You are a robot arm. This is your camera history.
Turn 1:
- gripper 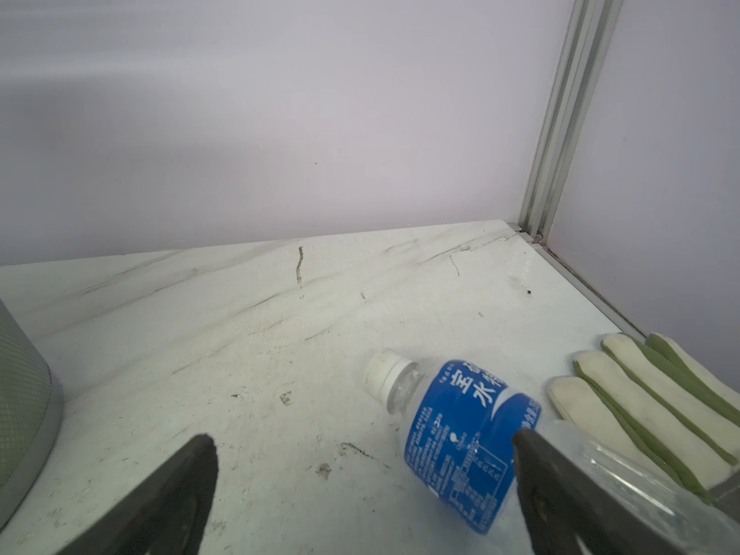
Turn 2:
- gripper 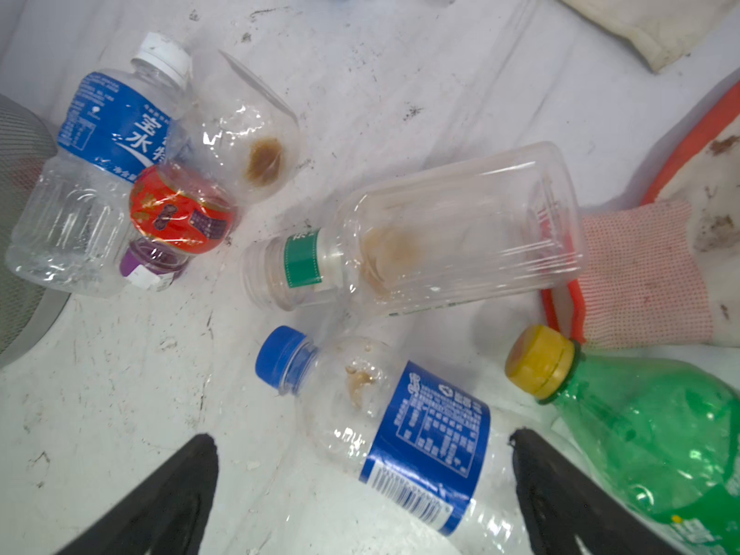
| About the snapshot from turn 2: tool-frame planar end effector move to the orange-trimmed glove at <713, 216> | 0.175 metres to the right, 0.040 metres up. |
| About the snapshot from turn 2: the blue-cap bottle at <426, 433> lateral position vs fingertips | 0.028 metres to the right. |
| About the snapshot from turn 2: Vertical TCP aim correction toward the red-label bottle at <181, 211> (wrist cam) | Up. |
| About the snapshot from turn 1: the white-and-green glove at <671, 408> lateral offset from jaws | 0.201 metres to the right. |
